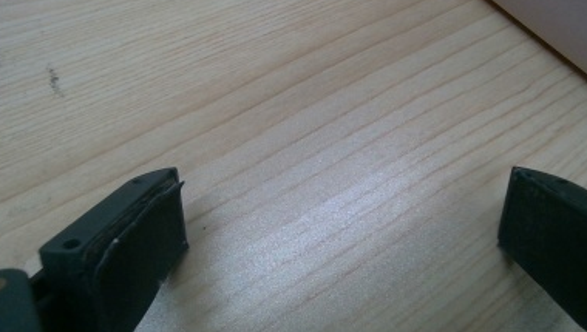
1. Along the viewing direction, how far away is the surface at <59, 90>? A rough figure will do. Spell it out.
thirteen centimetres
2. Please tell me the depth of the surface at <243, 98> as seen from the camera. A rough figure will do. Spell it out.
twelve centimetres
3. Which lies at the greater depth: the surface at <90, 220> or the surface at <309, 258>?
the surface at <309, 258>
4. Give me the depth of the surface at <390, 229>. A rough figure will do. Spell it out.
ten centimetres
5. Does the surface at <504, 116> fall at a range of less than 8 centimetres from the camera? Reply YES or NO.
NO
